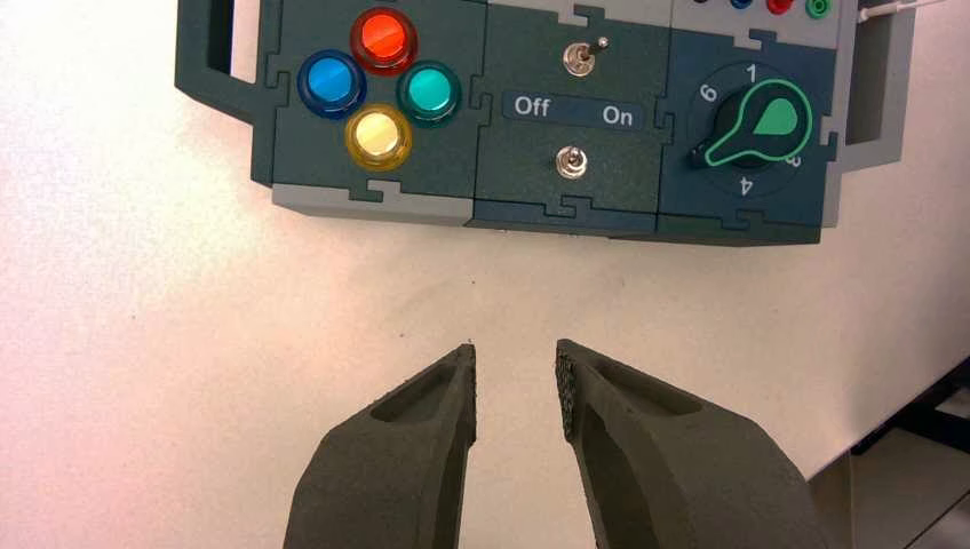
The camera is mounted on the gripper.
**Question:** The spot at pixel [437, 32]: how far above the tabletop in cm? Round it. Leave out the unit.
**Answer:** 9

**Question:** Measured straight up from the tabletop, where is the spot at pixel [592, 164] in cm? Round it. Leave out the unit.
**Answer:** 9

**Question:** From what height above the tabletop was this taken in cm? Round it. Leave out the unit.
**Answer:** 34

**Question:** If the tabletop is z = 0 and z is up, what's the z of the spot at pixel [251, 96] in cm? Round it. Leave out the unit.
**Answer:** 9

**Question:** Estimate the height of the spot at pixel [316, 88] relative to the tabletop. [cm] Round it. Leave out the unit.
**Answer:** 9

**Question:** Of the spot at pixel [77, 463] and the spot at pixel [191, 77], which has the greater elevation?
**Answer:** spot at pixel [191, 77]

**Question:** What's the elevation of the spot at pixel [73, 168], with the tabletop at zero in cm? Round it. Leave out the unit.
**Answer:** 0

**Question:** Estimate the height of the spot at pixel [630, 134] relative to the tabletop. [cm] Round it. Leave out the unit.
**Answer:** 9

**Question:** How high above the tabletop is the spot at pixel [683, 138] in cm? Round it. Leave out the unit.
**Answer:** 9

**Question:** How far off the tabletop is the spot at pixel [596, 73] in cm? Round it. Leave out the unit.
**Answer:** 9

